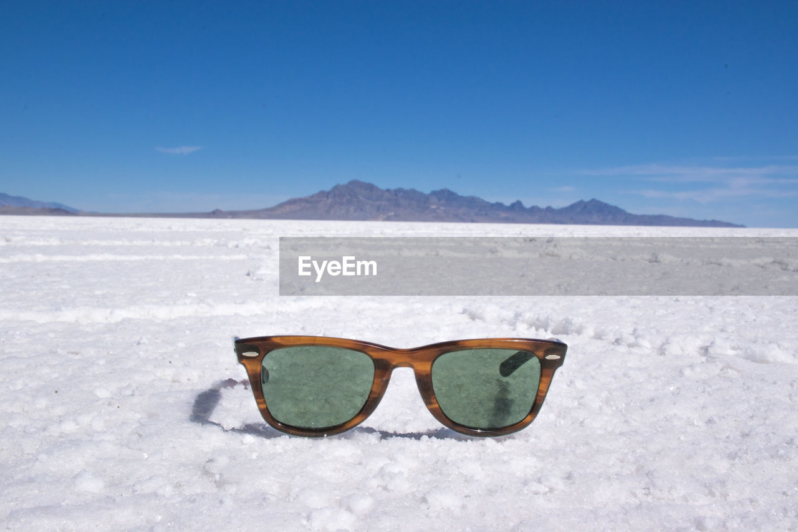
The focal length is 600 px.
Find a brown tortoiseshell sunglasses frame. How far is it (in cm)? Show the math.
Location: (399, 359)
Edge pixels: (247, 374), (553, 374)
Apparent span = 553 - 247 = 306 px
True span ≈ 13.3 cm
Distance from the camera = focal length · true span / apparent span = 600 · 13.3 / 306 = 26.1 cm
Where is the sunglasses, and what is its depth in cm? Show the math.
Location: (368, 367)
Edge pixels: (250, 380), (550, 382)
Apparent span = √((550 - 250)² + (382 - 380)²) = 300 px
True span ≈ 13.2 cm
Distance from the camera = focal length · true span / apparent span = 600 · 13.2 / 300 = 26.4 cm
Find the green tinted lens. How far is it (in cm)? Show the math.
Location: (316, 385)
Edge pixels: (262, 387), (373, 381)
Apparent span = √((373 - 262)² + (387 - 381)²) = 111 px
True span ≈ 4.9 cm
Distance from the camera = focal length · true span / apparent span = 600 · 4.9 / 111 = 26.5 cm
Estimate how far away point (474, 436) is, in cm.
26.7
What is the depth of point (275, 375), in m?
0.261
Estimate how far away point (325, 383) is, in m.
0.264
